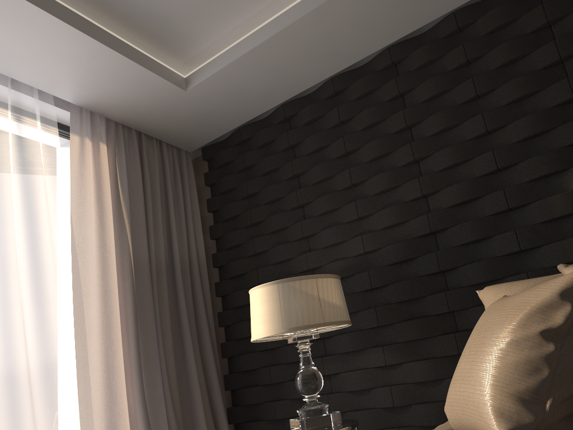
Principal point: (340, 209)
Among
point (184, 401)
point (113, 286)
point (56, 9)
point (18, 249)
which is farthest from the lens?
point (184, 401)

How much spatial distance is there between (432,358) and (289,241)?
1.12 meters

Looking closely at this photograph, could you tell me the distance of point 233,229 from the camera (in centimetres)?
334

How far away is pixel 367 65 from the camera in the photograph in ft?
9.49

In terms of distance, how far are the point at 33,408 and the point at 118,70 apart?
1685 millimetres

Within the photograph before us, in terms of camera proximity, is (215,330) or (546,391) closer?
(546,391)

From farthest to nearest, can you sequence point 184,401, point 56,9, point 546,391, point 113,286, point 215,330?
point 215,330 → point 184,401 → point 113,286 → point 56,9 → point 546,391

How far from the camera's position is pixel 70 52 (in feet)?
7.87

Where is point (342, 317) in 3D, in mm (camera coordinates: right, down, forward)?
(9, 470, 2162)

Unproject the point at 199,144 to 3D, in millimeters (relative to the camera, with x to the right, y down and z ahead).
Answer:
(-1020, -472, 3559)

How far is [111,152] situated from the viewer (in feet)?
9.76

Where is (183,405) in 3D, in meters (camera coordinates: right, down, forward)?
(-0.93, 1.15, 2.91)

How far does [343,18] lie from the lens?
2.50 meters

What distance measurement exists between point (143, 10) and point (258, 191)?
4.07 feet

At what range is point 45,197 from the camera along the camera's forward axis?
251cm

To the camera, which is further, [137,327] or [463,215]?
[137,327]

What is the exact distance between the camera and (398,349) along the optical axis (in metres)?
2.50

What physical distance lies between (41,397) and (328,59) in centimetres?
224

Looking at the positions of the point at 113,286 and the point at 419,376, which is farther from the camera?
the point at 113,286

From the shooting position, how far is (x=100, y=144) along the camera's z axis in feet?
9.48

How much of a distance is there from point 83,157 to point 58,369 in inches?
45.0

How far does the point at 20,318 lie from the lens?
224 centimetres

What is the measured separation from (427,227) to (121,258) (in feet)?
5.63
